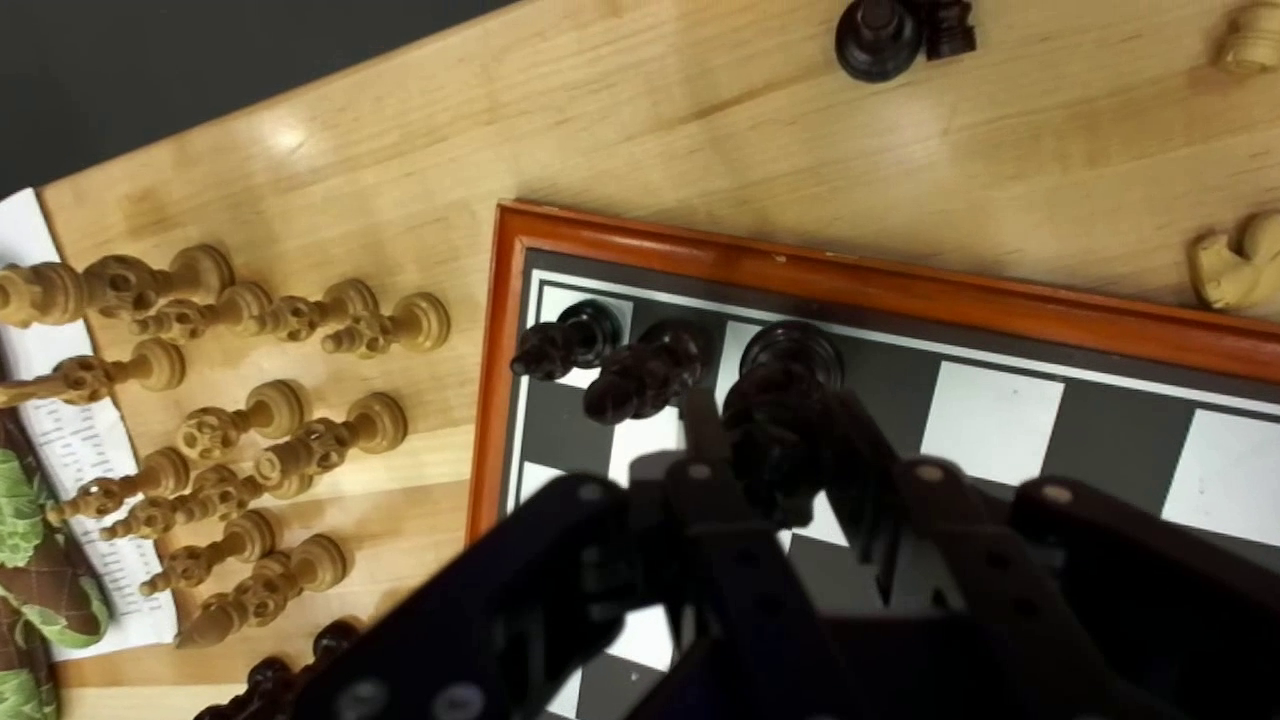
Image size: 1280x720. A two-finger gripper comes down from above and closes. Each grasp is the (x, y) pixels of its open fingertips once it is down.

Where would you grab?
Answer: [[228, 569], [271, 640]]

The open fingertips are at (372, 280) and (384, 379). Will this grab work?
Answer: Yes

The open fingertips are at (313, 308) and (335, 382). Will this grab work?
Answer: No

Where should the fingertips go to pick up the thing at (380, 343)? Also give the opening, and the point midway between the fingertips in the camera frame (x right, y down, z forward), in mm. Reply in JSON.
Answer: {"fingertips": [[339, 274], [422, 387]], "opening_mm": 61, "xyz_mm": [-112, -13, 316]}

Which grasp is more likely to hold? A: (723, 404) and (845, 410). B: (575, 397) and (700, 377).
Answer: B

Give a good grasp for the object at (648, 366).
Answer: [[582, 388], [690, 376]]

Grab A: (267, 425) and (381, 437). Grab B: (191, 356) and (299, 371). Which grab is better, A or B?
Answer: A

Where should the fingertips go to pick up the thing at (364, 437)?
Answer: [[316, 383], [329, 504]]

